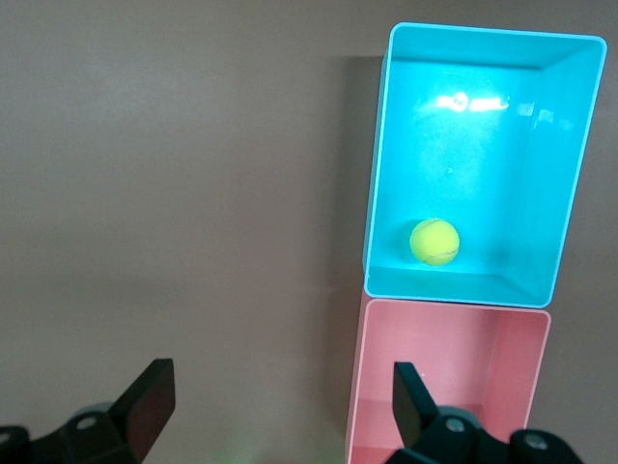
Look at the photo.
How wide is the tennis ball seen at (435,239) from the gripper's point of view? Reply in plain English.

Edge to edge, the tennis ball seen at (435,239) spans 6.4 centimetres.

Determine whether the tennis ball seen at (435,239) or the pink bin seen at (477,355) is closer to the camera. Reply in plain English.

Between the tennis ball seen at (435,239) and the pink bin seen at (477,355), the lens is nearest to the tennis ball.

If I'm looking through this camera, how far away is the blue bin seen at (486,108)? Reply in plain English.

The blue bin seen at (486,108) is at a depth of 52.0 centimetres.

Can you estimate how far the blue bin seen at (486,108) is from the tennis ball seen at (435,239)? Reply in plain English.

The tennis ball seen at (435,239) and the blue bin seen at (486,108) are 20.1 centimetres apart.

